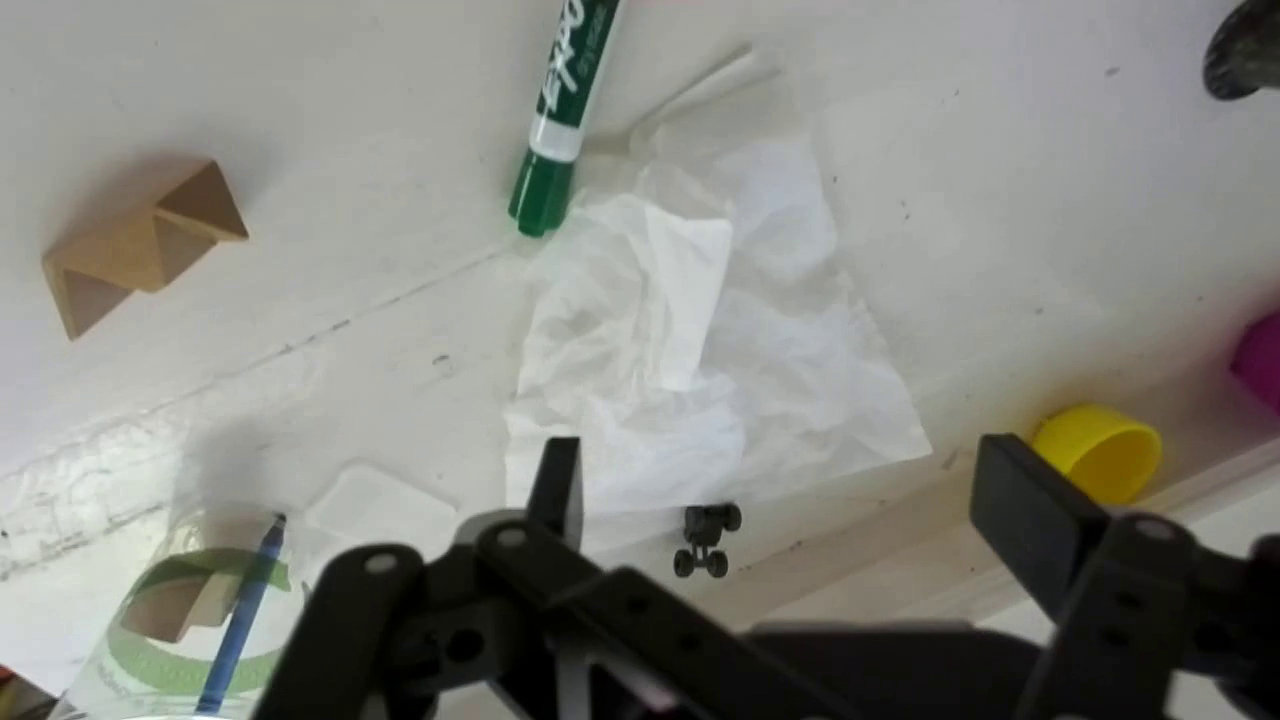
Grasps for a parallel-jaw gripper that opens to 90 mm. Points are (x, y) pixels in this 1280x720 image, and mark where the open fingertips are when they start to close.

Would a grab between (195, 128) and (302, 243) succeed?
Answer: No

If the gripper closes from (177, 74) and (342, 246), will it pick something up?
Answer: No

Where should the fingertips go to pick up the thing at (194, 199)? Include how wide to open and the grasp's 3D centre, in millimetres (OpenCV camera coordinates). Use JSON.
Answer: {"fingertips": [[84, 184], [202, 296]], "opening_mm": 44, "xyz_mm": [-154, -37, 227]}

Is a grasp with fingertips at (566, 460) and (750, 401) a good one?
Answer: Yes

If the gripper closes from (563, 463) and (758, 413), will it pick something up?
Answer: Yes

